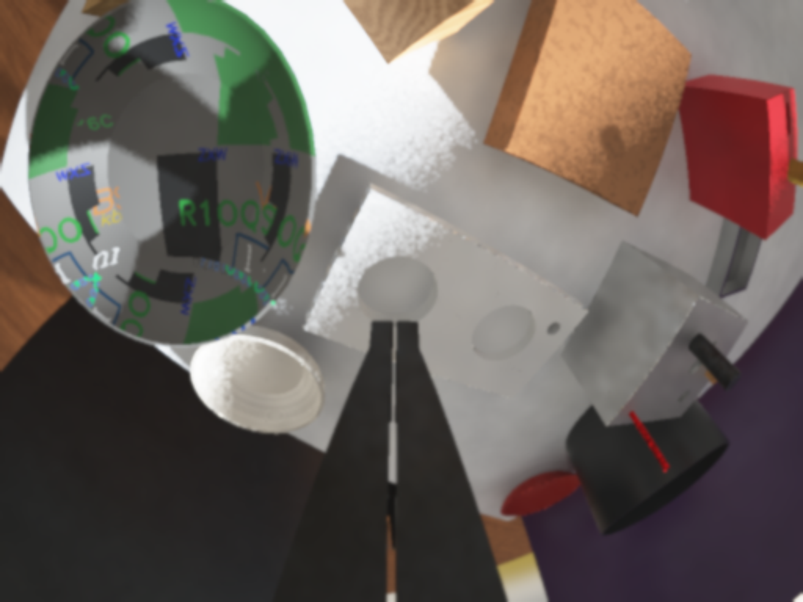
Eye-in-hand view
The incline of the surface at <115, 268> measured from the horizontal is 49 deg.
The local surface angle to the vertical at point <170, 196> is 90 deg.
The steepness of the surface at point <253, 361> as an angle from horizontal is 0 deg.
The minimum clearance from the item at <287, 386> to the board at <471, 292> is 1 cm.
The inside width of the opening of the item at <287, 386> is 8 cm.
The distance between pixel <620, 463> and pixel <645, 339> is 14 cm.
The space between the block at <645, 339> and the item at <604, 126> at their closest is 3 cm.
